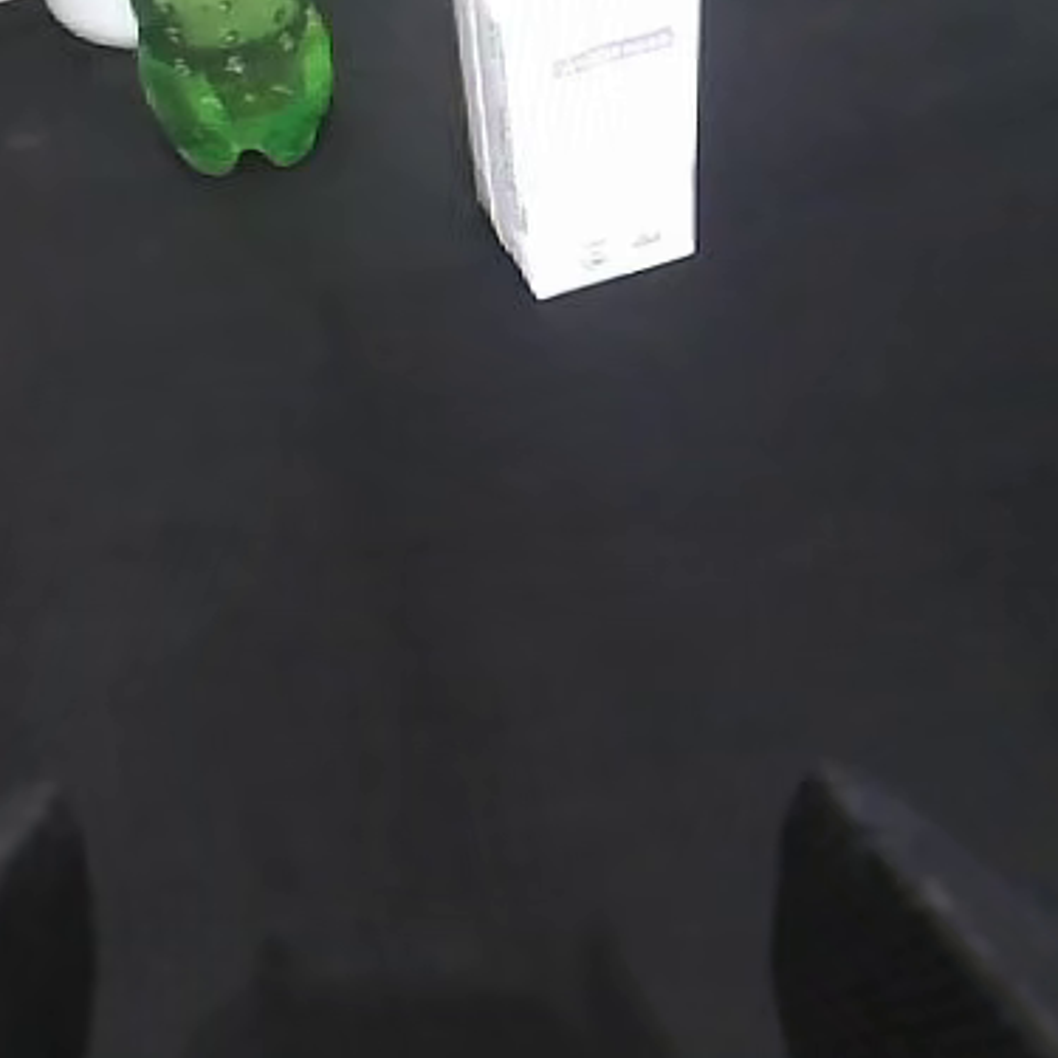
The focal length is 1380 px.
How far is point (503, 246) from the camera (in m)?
0.396
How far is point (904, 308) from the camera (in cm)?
36.7
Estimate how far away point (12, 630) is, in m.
0.334
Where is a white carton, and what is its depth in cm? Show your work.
Location: (579, 55)
Endpoints: (472, 134), (695, 134)
Apparent size = 695 - 472 = 223 px
Real size: about 6.0 cm
Depth = focal length * real size / apparent size = 1380 * 6.0 / 223 = 37.1 cm
